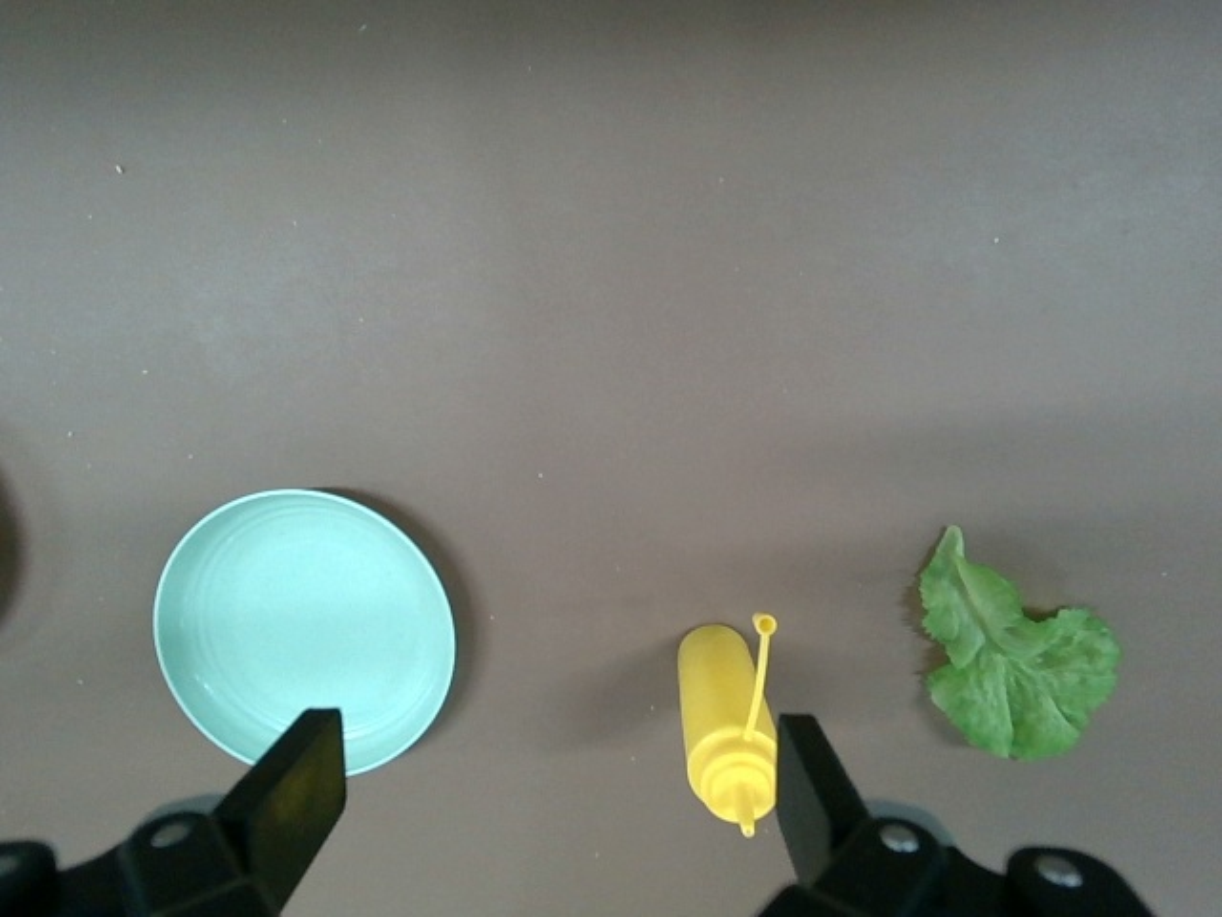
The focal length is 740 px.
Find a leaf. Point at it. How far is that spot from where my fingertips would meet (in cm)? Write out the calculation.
Where the fingertips would meet: at (567, 730), depth ~ 16.4 cm
Leaf: at (1020, 686), depth ~ 47.6 cm
Ahead = object depth - fingertip depth = 47.6 - 16.4 = 31.2 cm
Right of the fingertips ~ 27.4 cm
Down from the fingertips ~ 8.7 cm
Total distance = sqrt(ahead**2 + right**2 + down**2) = sqrt(31.2**2 + 27.4**2 + 8.7**2) = 42.4 cm
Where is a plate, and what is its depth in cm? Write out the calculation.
Location: (298, 602)
Edge pixels: (155, 614), (454, 643)
Size in the image = sqrt((454 - 155)**2 + (643 - 614)**2) = 300 px
Physical size ~ 19.7 cm
Depth = focal length * physical size / size in the image = 740 * 19.7 / 300 = 48.6 cm
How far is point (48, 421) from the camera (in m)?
0.485
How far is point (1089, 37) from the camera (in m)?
0.423
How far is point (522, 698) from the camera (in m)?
0.504
